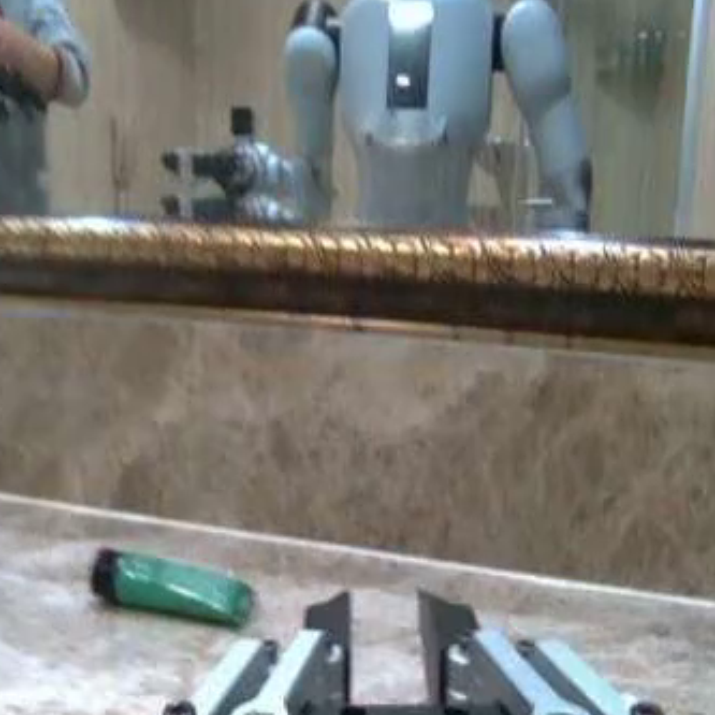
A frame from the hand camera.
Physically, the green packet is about 102 mm in length.
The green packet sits 432 mm from the camera.
